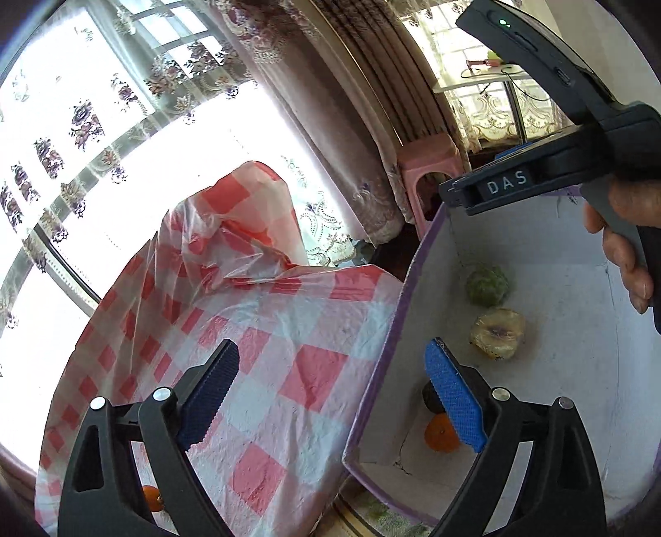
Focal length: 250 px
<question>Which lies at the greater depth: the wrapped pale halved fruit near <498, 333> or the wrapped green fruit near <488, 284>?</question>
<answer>the wrapped green fruit</answer>
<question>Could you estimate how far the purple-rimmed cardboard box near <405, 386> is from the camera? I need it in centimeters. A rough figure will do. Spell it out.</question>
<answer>twenty-one centimetres</answer>
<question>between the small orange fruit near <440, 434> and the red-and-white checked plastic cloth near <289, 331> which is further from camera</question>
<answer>the red-and-white checked plastic cloth</answer>
